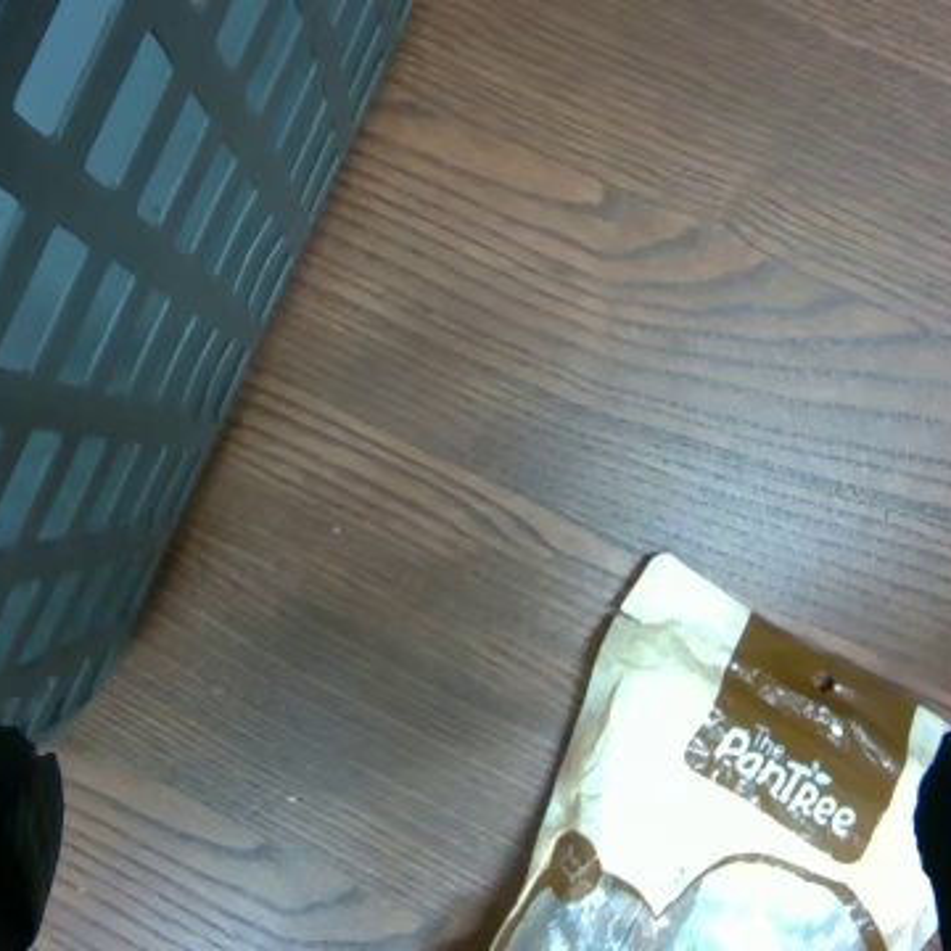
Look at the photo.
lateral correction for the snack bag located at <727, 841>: right
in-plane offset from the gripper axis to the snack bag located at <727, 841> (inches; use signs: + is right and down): (3.7, 6.9)
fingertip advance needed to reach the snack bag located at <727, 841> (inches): 5.7
